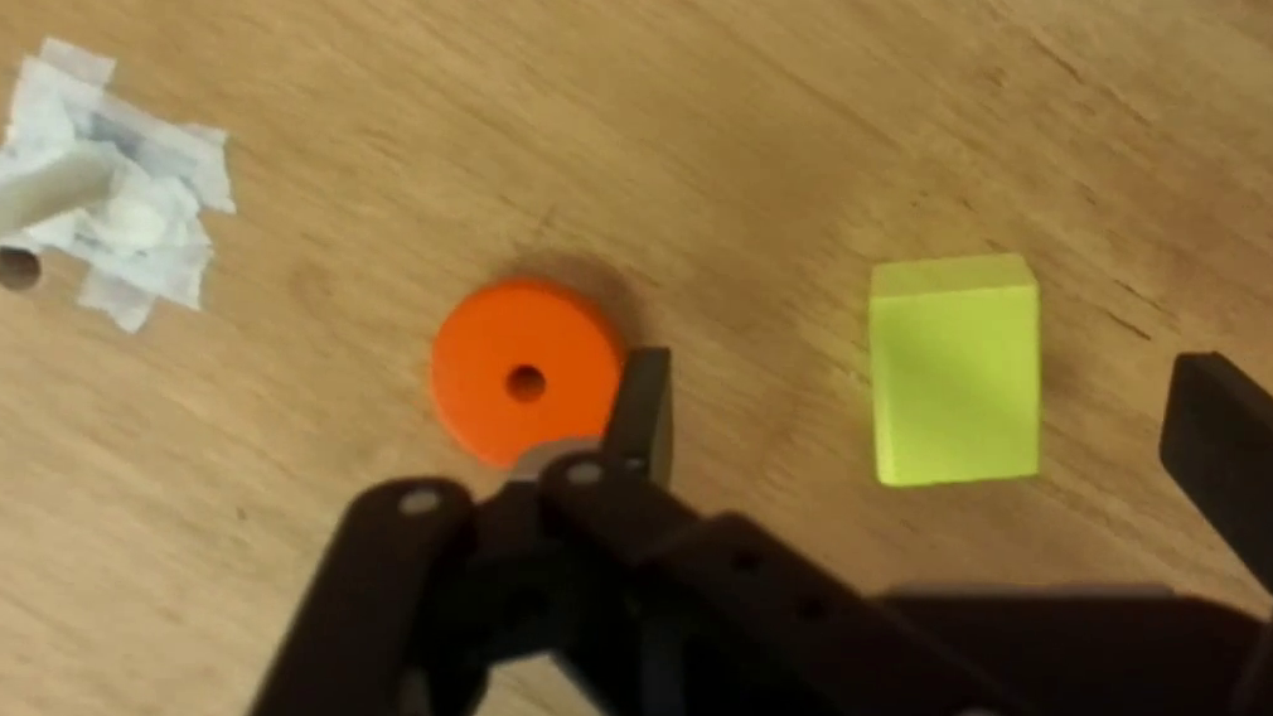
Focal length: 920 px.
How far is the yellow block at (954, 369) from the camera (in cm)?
15.2
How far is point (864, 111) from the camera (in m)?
0.174
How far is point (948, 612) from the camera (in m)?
0.093
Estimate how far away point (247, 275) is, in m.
0.178
